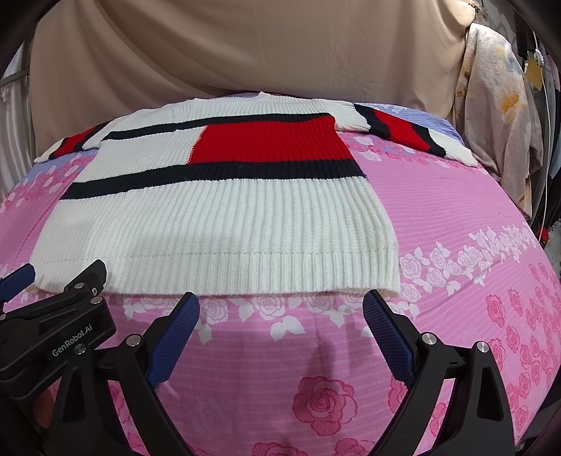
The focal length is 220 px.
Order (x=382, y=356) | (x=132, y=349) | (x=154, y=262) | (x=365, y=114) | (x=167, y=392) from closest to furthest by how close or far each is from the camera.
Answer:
(x=132, y=349) → (x=167, y=392) → (x=382, y=356) → (x=154, y=262) → (x=365, y=114)

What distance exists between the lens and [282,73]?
47.8cm

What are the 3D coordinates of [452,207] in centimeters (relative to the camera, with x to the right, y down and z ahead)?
(25.4, -4.3, 24.9)

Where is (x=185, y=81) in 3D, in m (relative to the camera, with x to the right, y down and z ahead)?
(-0.295, -0.472, 0.490)

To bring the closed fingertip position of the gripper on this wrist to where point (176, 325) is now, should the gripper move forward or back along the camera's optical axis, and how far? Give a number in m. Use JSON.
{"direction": "back", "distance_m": 0.044}

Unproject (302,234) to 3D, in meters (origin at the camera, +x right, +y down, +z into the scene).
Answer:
(0.018, -0.001, 0.193)

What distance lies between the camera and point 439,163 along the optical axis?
0.36 m

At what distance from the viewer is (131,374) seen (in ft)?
0.16

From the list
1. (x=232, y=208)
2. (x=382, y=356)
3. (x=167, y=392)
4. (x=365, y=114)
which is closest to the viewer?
(x=167, y=392)

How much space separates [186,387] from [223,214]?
6.20 inches

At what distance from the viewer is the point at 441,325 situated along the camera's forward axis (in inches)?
5.63

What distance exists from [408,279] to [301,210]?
4.87 inches

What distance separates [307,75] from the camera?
48.3 cm

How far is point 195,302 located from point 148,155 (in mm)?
300

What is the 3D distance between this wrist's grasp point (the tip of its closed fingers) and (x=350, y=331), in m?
0.06

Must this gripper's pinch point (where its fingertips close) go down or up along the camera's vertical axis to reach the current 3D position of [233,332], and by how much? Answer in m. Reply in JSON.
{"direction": "down", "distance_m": 0.032}

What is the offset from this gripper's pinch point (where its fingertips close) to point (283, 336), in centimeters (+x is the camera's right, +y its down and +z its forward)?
(0.0, 3.4, 1.3)

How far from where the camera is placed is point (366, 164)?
1.010 feet

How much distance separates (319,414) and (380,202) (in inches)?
8.20

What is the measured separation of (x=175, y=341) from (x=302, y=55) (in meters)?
0.65

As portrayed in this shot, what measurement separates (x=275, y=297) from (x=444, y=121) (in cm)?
73.5

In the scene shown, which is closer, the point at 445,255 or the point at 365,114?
the point at 445,255

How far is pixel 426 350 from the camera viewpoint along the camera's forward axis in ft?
0.20

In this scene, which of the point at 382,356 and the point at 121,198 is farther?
the point at 121,198

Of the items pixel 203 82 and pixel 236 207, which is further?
pixel 203 82

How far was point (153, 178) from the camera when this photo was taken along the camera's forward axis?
0.811 ft

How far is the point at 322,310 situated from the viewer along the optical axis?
15.6 cm
